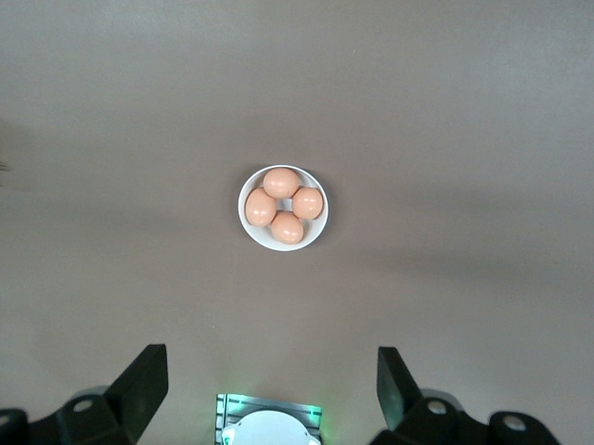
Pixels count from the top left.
**camera to the point at (144, 14) distance pls
I need it in meters.**
Approximately 0.445m.

**How much greater is the camera distance to the point at (355, 385) than to the bowl at (283, 208), in meters?**
0.132m more distance.

**does the camera sit more than 0.9m from the point at (210, 164)**
no

**Let me know the depth of the point at (190, 431). I need it in meters.**
Looks like 0.694m.

**Tell me which of the point at (246, 93) and the point at (149, 300) sits nearer to the lens.**
Should be the point at (246, 93).

**How far is the point at (169, 90) from me, looking through this camera, in meters?**
I'd estimate 0.475m.

**How far apart are the bowl at (283, 208) and the point at (246, 93) in real space, point to point, in meters?**
It's about 0.159m.

**What is the true 3D distance from the point at (144, 14) to the point at (149, 300), in meters?**
About 0.422m.

